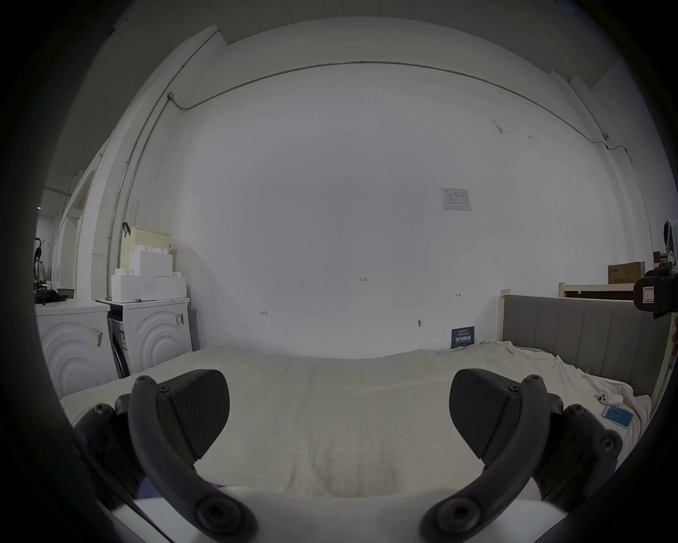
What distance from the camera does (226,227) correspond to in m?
1.30

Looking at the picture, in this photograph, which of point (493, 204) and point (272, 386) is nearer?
point (272, 386)

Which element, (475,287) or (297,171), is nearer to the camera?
(475,287)

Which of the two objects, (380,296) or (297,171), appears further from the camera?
(297,171)

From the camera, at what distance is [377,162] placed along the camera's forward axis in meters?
1.22

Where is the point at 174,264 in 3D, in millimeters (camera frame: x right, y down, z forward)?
(-1424, -64, 1340)

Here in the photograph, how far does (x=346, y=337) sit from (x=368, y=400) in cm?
55.7

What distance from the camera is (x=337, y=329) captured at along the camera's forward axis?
46.79 inches

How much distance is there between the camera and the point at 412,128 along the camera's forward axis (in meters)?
1.22

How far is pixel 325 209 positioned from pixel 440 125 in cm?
120.5

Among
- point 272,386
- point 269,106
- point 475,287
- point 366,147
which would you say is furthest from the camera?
point 269,106

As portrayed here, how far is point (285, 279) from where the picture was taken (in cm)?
123.7

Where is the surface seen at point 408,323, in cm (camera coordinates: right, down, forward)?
(42.3, 31.8, 115.3)

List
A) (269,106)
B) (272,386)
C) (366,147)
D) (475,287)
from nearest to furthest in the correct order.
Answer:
(272,386) < (475,287) < (366,147) < (269,106)

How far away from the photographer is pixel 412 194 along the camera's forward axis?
1194 mm

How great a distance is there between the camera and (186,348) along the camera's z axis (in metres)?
1.09

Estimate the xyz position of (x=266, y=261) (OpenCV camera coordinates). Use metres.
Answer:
(-0.480, -0.070, 1.255)

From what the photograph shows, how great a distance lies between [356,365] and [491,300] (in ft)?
3.30

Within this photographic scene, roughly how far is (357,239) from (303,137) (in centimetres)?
91.0

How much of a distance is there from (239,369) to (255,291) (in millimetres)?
532

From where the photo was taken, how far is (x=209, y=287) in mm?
1292

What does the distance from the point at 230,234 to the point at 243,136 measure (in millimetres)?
896

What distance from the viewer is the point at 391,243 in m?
1.19
